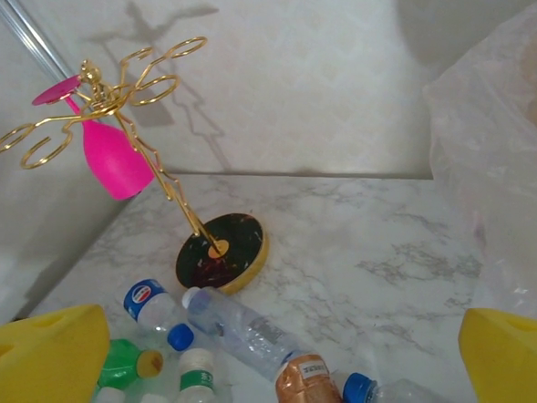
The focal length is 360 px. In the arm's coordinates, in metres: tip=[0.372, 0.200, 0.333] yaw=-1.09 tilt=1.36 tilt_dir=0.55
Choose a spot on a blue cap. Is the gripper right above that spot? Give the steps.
Blue cap: at (181, 336)
Going straight down, the gripper lands: below the picture
Error right in the picture ≈ -0.238 m
Error up in the picture ≈ 0.192 m
Picture right, in the arm's axes = (cos(yaw), sin(yaw)) = (cos(-1.09), sin(-1.09)) = (0.462, -0.887)
Picture up, in the arm's axes = (-sin(yaw), cos(yaw)) = (0.887, 0.462)
Move = error right * picture right + error up * picture up = -0.238 * (0.462, -0.887) + 0.192 * (0.887, 0.462) = (0.060, 0.300) m
Target = tip + move = (0.372, 0.200) + (0.060, 0.300) = (0.432, 0.500) m
Distance to move = sqrt(0.060^2 + 0.300^2) = 0.306 m
Lined up (within 0.02 m)? 0.306 >= 0.02, so no
